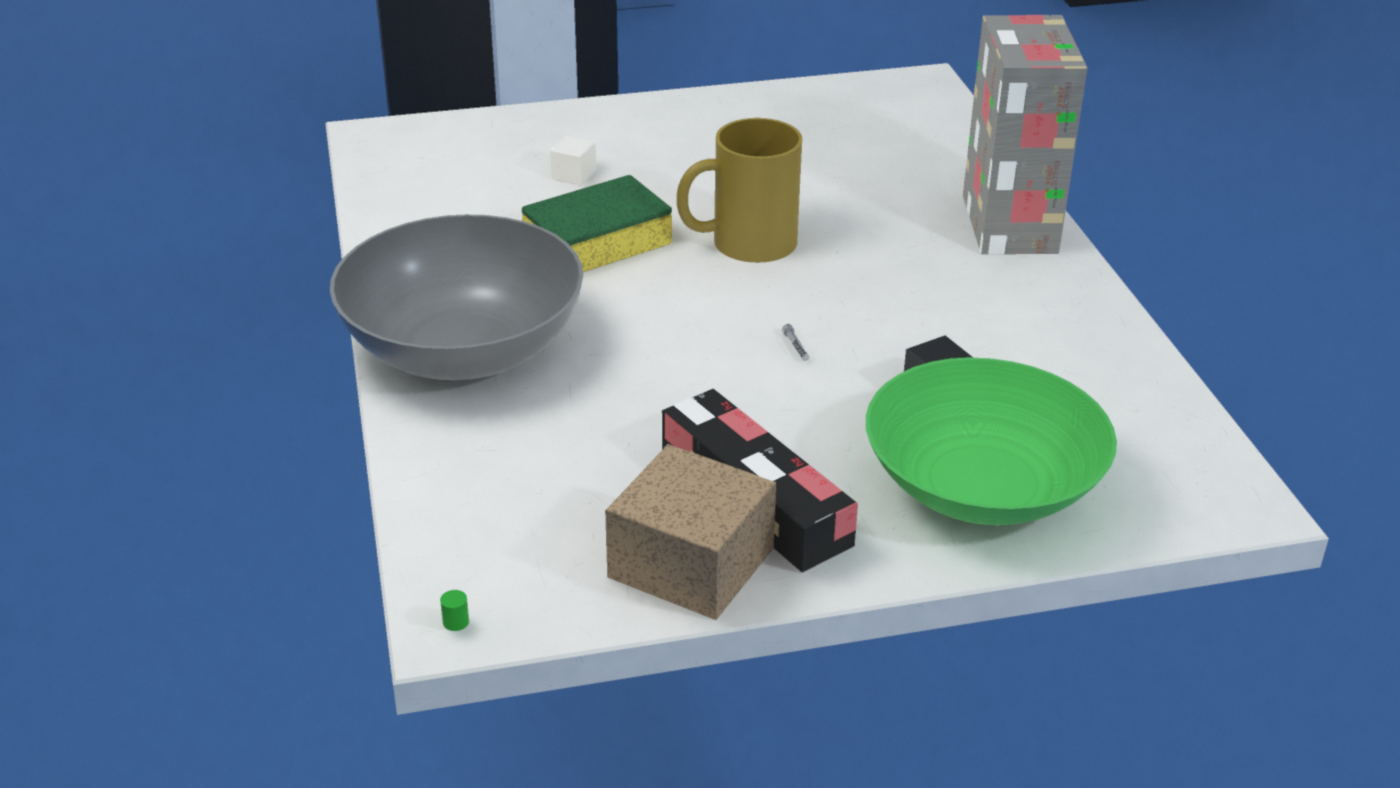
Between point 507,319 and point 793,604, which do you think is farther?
point 507,319

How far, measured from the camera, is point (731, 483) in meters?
1.116

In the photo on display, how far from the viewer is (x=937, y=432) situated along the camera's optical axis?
1.243 m

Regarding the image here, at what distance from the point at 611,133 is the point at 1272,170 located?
1.777 metres

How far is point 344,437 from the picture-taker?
2.383 m

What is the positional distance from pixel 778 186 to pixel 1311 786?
981mm

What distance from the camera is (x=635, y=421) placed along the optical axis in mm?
1268

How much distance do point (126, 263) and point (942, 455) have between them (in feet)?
6.182

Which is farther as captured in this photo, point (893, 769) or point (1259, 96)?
point (1259, 96)

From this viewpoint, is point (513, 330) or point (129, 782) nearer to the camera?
point (513, 330)

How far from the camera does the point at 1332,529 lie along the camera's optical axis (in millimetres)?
2242

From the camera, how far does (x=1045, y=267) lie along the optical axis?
144.7 centimetres

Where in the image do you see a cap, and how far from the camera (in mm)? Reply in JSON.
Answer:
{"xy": [454, 610], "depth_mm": 1077}

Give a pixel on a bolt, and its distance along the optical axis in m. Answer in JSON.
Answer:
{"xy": [795, 341], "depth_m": 1.342}

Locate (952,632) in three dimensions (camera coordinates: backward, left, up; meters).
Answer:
(-2.081, -0.306, -0.289)

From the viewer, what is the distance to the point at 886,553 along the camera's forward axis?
1151mm

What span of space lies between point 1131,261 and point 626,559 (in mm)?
1855

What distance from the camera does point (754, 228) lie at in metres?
1.430

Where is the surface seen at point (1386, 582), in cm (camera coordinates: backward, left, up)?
(-216.0, -86.3, -23.7)
